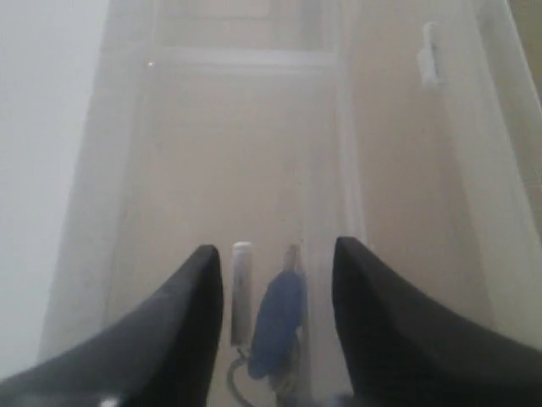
the spot at pixel (147, 20) or the spot at pixel (409, 305) farther away: The spot at pixel (147, 20)
depth to the spot at pixel (464, 97): 20.4 cm
the spot at pixel (386, 350) z-depth: 6.5 cm
camera range to the spot at pixel (117, 179): 15.2 cm
the spot at pixel (519, 283) → the spot at pixel (147, 20) length: 18.9 cm
